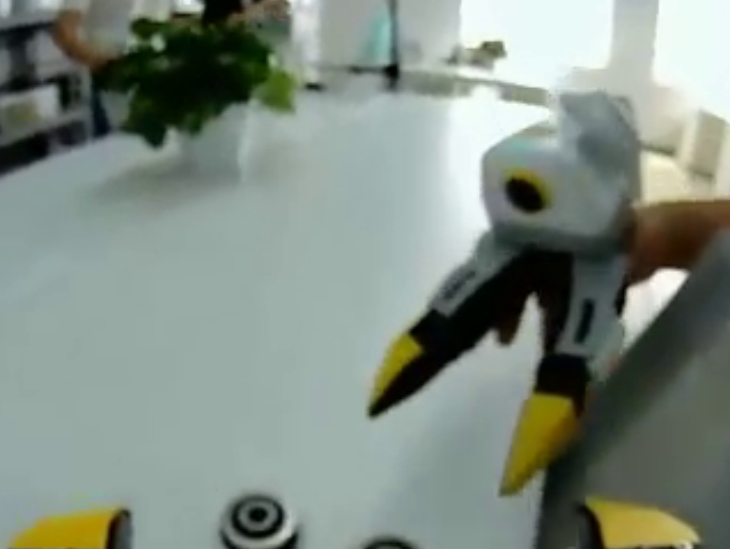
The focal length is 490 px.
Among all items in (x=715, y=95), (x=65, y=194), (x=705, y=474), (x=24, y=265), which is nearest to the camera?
(x=705, y=474)

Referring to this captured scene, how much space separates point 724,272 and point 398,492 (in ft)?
0.780

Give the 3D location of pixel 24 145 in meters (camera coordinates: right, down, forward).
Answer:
(-1.845, -0.716, 2.123)

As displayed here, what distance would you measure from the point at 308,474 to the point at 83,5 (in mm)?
1561

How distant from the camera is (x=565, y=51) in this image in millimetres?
4288

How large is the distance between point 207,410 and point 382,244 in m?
0.322

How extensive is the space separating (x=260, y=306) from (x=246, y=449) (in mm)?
181

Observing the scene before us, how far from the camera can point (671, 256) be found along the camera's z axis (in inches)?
11.08

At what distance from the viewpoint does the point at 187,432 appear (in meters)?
0.313

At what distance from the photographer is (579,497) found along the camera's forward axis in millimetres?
273

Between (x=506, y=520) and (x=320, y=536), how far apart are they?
4.37 inches

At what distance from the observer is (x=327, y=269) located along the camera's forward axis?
533 mm

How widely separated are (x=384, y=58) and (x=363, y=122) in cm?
101.7

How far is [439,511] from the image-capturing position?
266 millimetres

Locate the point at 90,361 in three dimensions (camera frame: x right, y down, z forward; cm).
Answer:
(-23.8, 7.5, 37.2)

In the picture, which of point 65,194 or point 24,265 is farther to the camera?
point 65,194

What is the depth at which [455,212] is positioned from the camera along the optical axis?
697mm

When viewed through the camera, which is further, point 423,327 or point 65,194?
point 65,194

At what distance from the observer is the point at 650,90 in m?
4.125

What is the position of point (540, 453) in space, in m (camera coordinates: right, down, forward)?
(0.076, 0.076, 0.190)

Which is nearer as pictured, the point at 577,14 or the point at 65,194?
the point at 65,194

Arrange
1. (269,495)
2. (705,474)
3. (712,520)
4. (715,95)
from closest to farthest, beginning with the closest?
(712,520) < (705,474) < (269,495) < (715,95)

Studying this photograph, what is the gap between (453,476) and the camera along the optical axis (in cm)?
29.0
